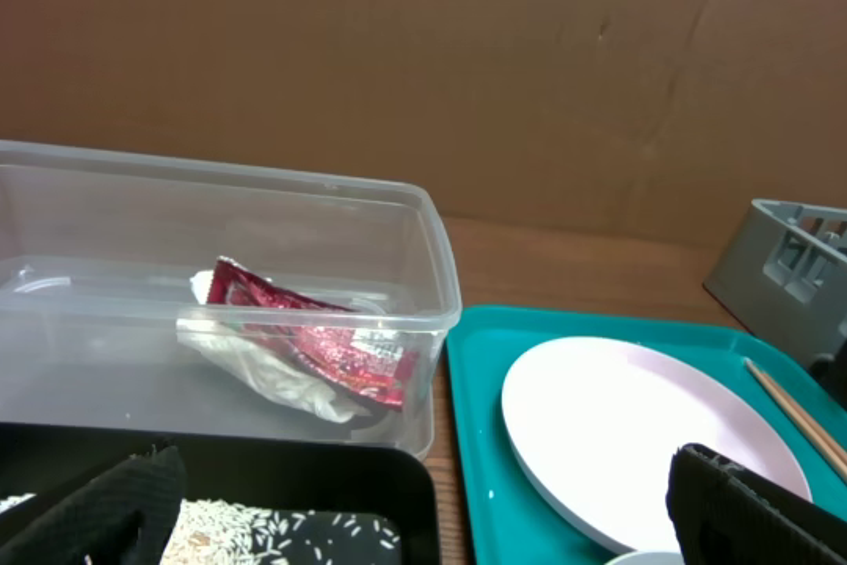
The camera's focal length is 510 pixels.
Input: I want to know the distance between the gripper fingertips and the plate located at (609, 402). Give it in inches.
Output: 11.8
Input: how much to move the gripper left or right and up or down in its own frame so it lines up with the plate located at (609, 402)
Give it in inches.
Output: right: 5.1, down: 6.4
